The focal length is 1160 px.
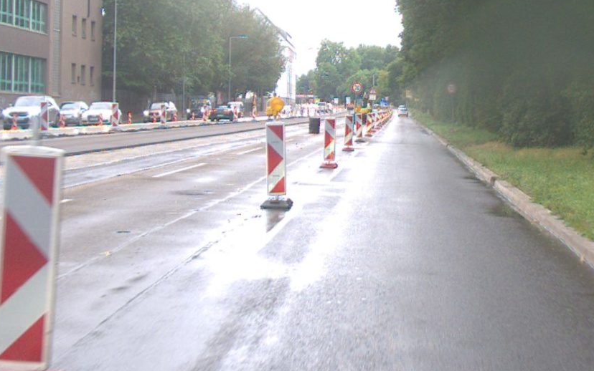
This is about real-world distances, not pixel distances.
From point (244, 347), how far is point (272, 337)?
44 centimetres

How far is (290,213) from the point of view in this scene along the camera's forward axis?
1790 cm

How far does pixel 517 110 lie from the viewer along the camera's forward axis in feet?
127

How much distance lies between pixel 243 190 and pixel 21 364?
52.8 feet

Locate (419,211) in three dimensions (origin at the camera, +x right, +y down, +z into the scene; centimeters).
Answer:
(187, 38, 1768)

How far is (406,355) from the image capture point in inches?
290

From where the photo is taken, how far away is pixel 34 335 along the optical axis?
6.06m

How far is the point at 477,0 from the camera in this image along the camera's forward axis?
43.9m

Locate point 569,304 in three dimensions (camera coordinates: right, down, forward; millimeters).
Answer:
(2218, 930, 9318)

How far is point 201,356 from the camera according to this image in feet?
24.2

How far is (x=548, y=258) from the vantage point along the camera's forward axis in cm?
1210

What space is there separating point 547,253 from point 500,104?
32047 mm

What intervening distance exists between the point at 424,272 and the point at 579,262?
69.9 inches

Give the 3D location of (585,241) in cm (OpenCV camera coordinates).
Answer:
(320, 61, 1270)

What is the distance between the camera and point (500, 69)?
143ft

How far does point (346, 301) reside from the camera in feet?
30.8

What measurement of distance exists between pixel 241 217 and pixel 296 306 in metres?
7.41

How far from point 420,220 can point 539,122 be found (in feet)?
74.0
